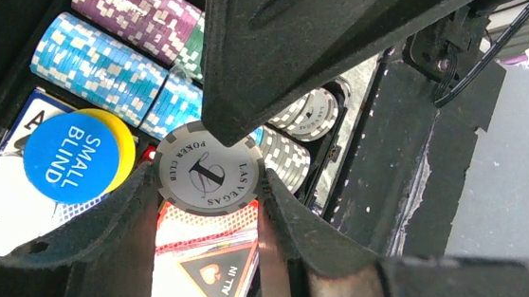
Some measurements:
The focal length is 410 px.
the blue disc at pixel (72, 147) to the yellow disc at pixel (119, 131) dist	2.8 centimeters
estimated width of the blue disc at pixel (72, 147)	4.9 centimeters
lens-to-yellow disc at pixel (119, 131) distance	23.7 centimeters
